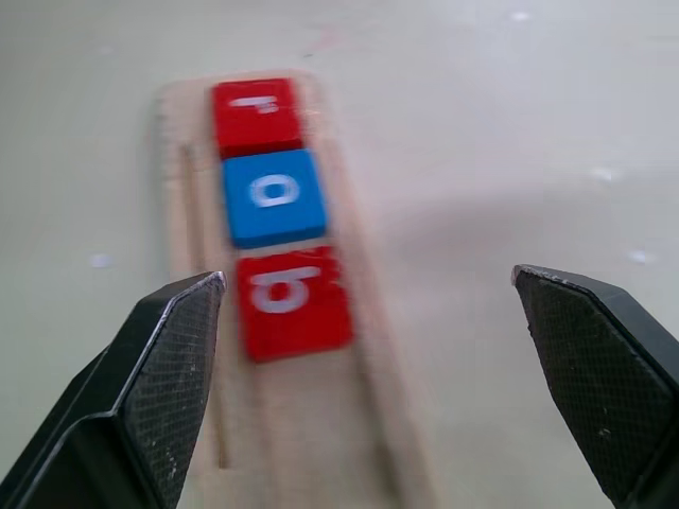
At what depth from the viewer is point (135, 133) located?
15.2 cm

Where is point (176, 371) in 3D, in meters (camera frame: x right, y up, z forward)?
(-0.027, -0.020, 0.071)

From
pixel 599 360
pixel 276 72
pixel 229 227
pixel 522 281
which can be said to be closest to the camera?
pixel 599 360

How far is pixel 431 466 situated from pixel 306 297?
54 millimetres

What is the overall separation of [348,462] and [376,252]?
61mm

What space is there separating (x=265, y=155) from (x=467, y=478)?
0.364 ft

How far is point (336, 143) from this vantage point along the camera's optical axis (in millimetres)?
151

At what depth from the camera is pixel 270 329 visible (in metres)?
0.113

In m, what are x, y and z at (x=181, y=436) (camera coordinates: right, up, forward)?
(-0.026, -0.031, 0.071)

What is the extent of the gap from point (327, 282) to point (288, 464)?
48 millimetres

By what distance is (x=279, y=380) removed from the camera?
0.113 meters

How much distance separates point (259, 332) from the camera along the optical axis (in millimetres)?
113

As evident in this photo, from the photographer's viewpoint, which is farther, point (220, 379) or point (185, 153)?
point (185, 153)

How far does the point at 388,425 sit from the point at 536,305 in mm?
49

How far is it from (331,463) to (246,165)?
0.092m

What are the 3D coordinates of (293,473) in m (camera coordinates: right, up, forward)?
(-0.010, -0.055, 0.104)

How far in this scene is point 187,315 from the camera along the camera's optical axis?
3.03 inches

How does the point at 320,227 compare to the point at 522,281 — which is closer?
the point at 522,281

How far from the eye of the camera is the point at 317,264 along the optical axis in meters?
0.122

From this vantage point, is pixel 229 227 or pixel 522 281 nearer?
pixel 522 281

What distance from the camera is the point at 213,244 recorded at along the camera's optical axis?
0.129 metres

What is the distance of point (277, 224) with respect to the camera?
0.422 ft

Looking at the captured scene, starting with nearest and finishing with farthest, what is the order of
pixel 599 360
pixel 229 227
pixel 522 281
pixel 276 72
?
1. pixel 599 360
2. pixel 522 281
3. pixel 229 227
4. pixel 276 72
